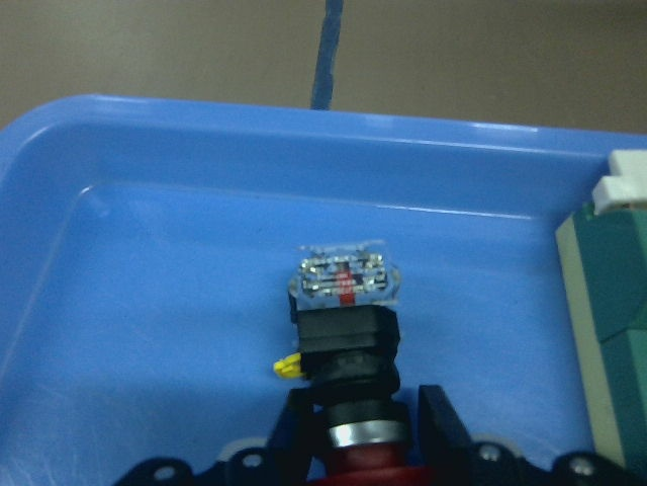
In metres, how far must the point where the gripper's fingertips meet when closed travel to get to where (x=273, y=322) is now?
0.046

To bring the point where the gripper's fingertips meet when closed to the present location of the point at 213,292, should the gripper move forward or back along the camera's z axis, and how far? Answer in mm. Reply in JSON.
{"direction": "forward", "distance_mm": 21}

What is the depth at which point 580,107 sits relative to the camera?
0.234 m

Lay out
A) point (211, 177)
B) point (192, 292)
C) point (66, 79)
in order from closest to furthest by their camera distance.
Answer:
point (192, 292) → point (211, 177) → point (66, 79)

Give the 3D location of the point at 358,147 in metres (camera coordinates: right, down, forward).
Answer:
(0.012, -0.038, 0.185)

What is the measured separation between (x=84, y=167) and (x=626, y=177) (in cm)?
21.4

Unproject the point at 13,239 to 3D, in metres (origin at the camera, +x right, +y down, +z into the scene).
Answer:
(-0.119, -0.001, 0.177)

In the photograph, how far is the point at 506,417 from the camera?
6.32 inches

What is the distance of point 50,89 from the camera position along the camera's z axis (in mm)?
237

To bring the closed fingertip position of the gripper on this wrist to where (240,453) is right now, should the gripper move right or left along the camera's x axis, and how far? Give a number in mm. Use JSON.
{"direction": "left", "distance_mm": 34}

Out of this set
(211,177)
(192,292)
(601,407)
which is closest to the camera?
(601,407)

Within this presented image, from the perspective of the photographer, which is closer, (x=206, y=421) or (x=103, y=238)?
(x=206, y=421)

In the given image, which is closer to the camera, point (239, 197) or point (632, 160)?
point (632, 160)

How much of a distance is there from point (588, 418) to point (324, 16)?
235mm

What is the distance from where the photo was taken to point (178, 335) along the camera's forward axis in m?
0.173

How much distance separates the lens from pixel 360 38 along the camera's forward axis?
257 millimetres

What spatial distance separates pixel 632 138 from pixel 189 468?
0.190 metres

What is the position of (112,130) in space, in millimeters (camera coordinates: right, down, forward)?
(-88, -46, 192)

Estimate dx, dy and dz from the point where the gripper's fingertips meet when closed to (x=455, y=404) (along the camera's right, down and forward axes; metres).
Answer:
(0.033, -0.002, 0.002)

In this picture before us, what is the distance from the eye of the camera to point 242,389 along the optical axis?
163 mm

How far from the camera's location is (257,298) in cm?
18.0

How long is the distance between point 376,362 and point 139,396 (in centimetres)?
8.4

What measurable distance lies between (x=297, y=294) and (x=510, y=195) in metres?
0.102

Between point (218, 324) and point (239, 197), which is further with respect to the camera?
point (239, 197)

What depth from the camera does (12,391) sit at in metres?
0.162

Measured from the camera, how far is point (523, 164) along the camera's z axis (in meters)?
0.182

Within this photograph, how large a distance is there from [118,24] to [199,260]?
0.534 feet
